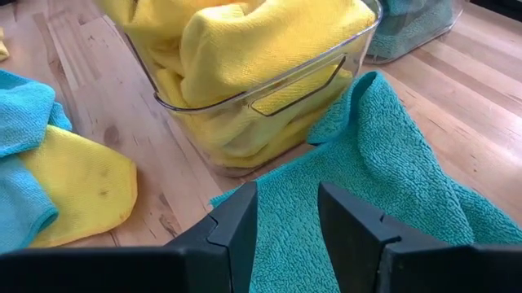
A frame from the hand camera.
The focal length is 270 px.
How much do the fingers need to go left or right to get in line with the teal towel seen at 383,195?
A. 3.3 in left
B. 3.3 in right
B. 3.3 in right
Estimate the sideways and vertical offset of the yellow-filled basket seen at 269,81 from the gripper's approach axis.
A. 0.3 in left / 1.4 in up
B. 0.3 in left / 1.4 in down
A. 0.3 in left / 1.4 in up
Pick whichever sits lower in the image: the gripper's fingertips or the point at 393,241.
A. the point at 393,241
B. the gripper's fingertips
A. the point at 393,241
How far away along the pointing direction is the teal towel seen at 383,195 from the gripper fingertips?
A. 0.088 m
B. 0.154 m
A. 0.088 m
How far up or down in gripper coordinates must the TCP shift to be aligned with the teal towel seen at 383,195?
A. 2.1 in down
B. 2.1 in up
A. 2.1 in down
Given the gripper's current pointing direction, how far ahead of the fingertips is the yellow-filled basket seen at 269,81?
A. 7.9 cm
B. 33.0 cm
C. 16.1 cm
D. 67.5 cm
A. 7.9 cm
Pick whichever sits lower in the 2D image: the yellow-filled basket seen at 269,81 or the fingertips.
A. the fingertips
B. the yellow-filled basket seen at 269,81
A. the fingertips
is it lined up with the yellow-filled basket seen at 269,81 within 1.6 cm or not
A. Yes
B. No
B. No
